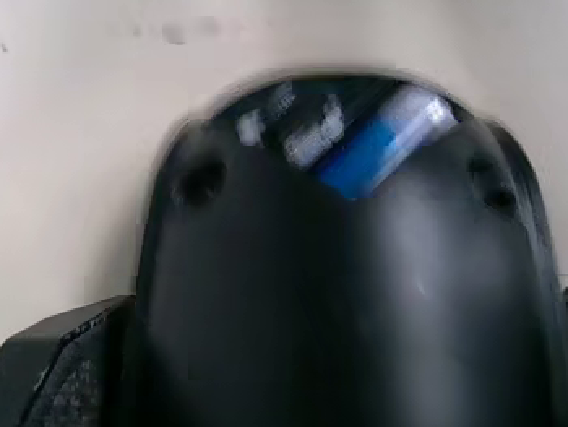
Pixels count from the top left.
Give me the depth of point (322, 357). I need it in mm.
Estimated at 78 mm.
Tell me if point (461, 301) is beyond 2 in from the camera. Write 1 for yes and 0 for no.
1
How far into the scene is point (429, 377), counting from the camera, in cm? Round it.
Estimated at 8 cm.
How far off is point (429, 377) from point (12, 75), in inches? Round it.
Approximately 4 in.
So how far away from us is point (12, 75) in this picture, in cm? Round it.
It's 14 cm away.
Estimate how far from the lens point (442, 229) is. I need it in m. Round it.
The camera is 0.09 m from point (442, 229).
